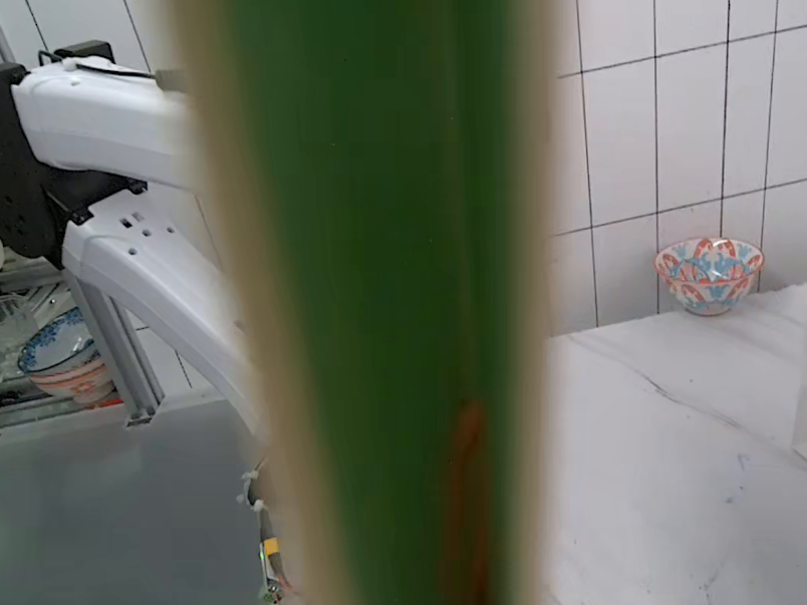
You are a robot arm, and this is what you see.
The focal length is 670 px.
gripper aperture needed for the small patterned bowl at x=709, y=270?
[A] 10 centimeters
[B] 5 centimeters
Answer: [A] 10 centimeters
